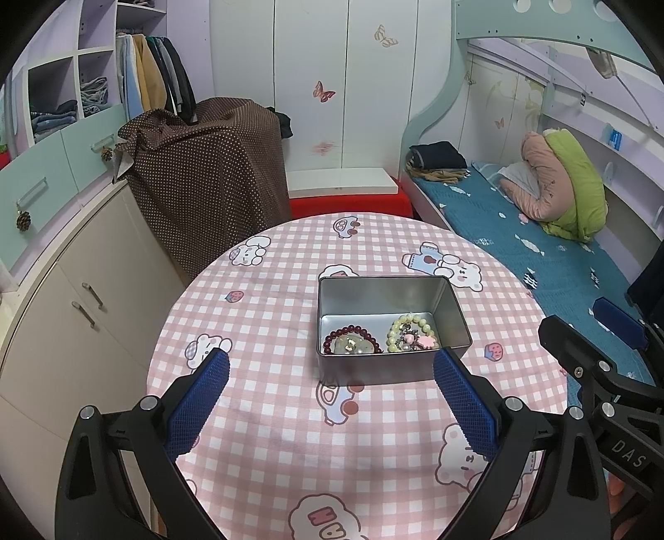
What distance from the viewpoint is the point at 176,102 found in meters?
0.853

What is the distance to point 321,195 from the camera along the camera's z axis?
132.8cm

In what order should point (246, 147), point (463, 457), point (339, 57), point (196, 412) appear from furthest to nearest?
point (339, 57) > point (246, 147) > point (463, 457) > point (196, 412)

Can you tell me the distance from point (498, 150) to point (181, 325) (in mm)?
2070

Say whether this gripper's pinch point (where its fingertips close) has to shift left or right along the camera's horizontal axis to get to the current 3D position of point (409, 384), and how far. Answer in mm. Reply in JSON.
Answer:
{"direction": "right", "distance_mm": 82}

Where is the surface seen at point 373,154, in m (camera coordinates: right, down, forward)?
(0.256, -0.789, 1.484)

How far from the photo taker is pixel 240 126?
688 mm

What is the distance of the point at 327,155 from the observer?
1.464 meters

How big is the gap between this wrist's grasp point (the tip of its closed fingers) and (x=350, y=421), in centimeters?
14.3

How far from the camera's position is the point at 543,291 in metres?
0.714

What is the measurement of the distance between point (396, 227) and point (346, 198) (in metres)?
0.909

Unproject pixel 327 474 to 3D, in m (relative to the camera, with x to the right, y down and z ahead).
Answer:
(-0.006, 0.179, 0.185)

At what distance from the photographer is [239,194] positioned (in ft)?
2.525

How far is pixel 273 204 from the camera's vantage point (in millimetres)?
1027

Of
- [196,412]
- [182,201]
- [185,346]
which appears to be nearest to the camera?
[196,412]

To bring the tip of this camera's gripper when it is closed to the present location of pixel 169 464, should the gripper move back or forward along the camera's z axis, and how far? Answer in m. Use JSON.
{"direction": "back", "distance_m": 0.091}

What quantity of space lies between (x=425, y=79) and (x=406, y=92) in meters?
0.162

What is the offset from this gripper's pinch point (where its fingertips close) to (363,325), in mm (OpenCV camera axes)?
(37, 23, 177)

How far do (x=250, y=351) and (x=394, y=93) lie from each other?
5.114 ft

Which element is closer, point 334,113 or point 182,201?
point 182,201

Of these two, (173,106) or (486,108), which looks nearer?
(173,106)

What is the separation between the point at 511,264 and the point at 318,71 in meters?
1.364

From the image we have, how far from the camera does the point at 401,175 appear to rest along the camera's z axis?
1550mm

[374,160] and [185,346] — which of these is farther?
[374,160]

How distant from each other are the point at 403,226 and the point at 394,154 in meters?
1.268

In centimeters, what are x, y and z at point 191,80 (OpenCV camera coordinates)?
(-77.3, -107.3, 91.6)

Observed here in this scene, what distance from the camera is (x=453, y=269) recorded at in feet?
1.246
